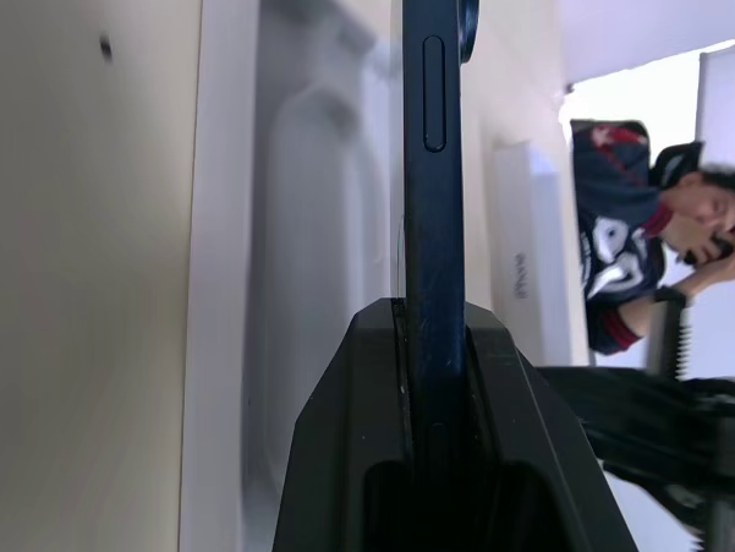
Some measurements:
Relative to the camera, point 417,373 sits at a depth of 0.068 m.
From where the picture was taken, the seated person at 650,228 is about 0.970 m away.
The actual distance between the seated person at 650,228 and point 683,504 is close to 0.960 m.
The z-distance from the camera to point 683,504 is 0.154 m.
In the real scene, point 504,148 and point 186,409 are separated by 0.272 m, point to point.
